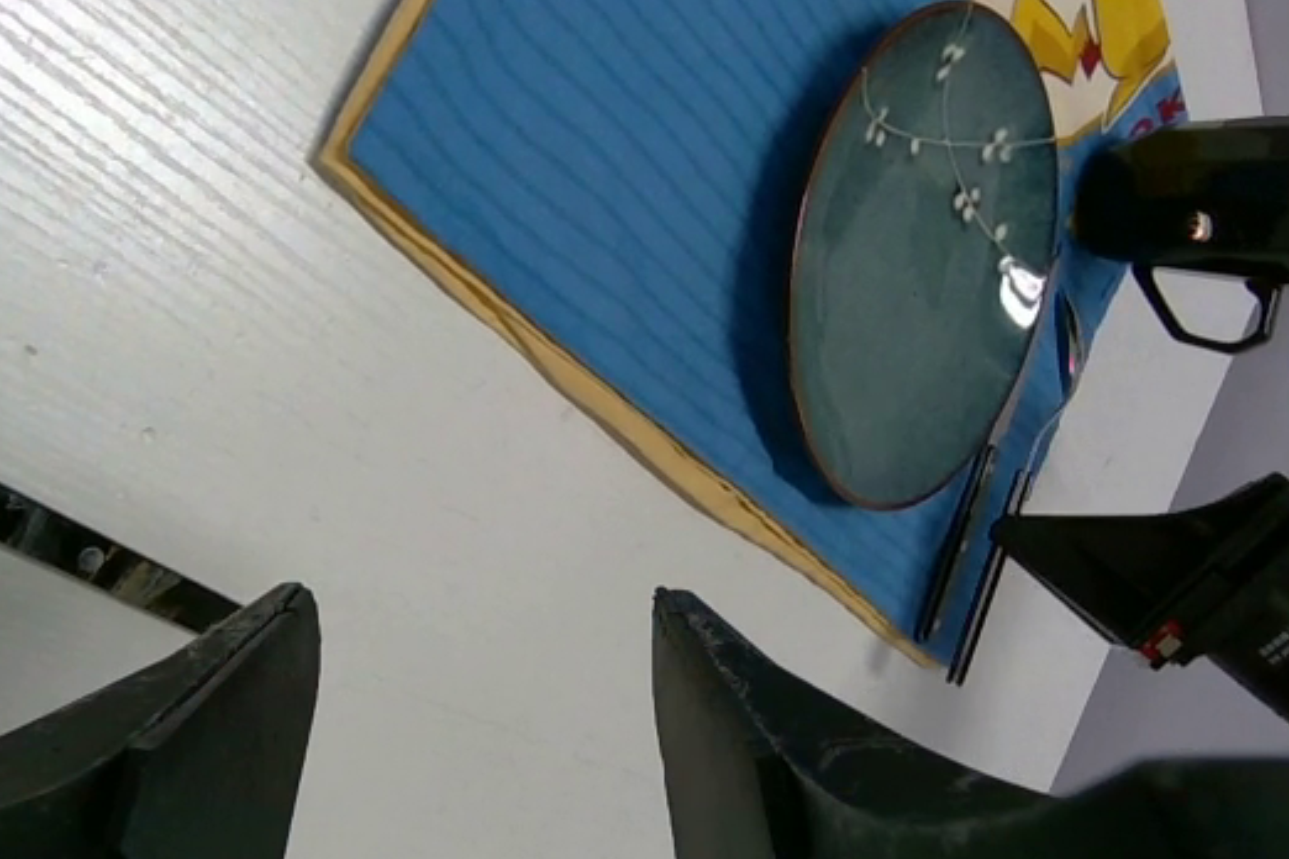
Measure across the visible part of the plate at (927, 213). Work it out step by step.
True size: about 21.0 cm
Edge pixels: (868, 507), (975, 3)
Size in the image = sqrt((975 - 868)^2 + (507 - 3)^2) = 515 px
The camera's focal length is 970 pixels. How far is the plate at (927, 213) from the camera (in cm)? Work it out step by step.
Distance from the camera = focal length * true size / size in the image = 970 * 21.0 / 515 = 39.6 cm
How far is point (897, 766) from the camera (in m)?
0.079
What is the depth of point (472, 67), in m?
0.272
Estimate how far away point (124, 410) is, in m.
0.242
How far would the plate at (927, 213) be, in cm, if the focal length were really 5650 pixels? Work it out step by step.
Distance from the camera = focal length * true size / size in the image = 5650 * 21.0 / 515 = 230.4 cm
